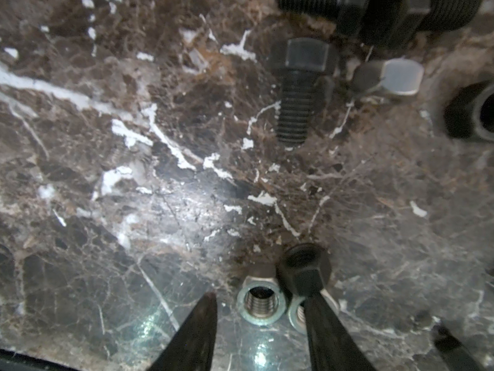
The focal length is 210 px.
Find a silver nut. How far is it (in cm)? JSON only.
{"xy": [260, 295], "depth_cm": 10.9}
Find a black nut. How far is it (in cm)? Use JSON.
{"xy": [303, 269], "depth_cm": 8.7}
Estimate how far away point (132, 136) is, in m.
0.098
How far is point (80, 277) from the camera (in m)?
0.115
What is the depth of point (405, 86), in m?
0.069
